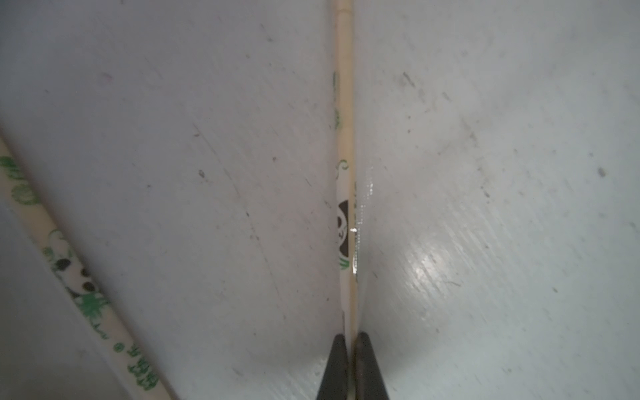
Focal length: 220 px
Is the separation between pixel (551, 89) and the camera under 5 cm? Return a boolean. false
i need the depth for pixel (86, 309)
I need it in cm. 8.7
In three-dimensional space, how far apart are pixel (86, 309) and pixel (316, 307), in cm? 9.0
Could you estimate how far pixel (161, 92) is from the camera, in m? 0.078
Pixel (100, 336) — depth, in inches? 3.5
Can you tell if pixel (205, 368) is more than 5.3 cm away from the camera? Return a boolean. true
